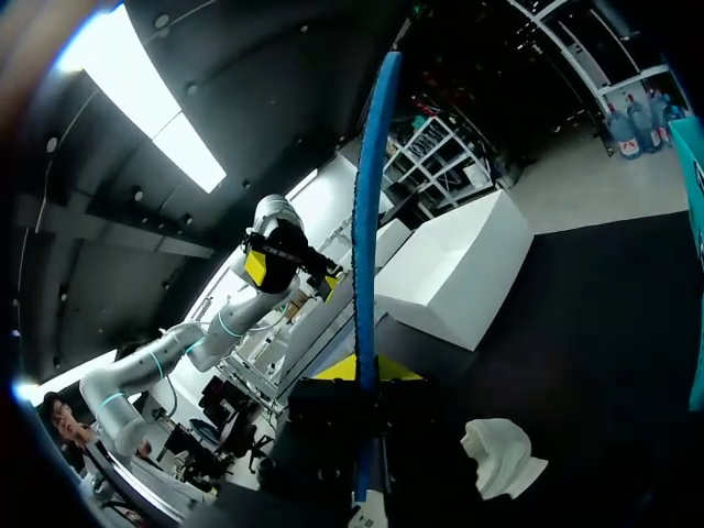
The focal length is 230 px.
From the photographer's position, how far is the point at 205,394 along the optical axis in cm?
337.8

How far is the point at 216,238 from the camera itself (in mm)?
4148

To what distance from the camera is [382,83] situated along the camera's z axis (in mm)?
65

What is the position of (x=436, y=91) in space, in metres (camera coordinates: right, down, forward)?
(0.899, -2.388, 2.306)

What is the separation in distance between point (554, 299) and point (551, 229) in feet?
5.424

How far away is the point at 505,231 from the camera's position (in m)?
0.393

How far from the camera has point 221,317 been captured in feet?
1.736

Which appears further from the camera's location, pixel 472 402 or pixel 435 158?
pixel 435 158

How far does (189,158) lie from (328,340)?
1.798m

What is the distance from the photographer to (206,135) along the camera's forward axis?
2067 millimetres

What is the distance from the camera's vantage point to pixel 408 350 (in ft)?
1.776

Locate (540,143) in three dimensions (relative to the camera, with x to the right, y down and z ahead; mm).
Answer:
(2759, -2043, 2515)

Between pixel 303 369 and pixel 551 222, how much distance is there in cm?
210.1

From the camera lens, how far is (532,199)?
1898mm

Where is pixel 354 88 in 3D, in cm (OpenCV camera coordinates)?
(-23.6, -307.7, 301.0)

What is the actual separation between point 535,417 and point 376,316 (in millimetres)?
712

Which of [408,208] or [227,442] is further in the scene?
[408,208]

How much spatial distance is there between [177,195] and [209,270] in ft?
7.032

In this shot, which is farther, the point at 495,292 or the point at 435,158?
the point at 435,158

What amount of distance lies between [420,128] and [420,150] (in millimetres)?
502

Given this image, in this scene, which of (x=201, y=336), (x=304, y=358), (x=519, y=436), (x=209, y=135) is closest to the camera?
(x=519, y=436)

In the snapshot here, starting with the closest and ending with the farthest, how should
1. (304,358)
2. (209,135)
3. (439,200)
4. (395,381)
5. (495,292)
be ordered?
(395,381) < (495,292) < (304,358) < (209,135) < (439,200)

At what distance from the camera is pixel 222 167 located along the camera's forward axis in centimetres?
183.5
